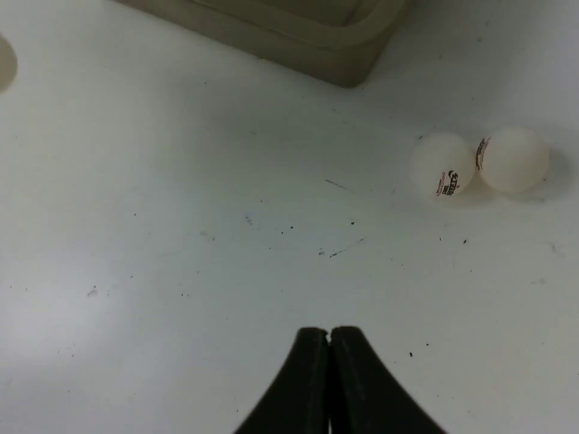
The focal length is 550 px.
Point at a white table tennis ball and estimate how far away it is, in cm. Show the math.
Position in the image: (513, 151)
Edges: (510, 192), (513, 127)
Size in the image = √((513 − 510)² + (192 − 127)²) = 65 px
Real size ≈ 3.8 cm
Distance from the camera = focal length × real size / size in the image = 550 × 3.8 / 65 = 32.2 cm
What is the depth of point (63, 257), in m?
0.374
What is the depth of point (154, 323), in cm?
34.8
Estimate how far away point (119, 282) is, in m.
0.361
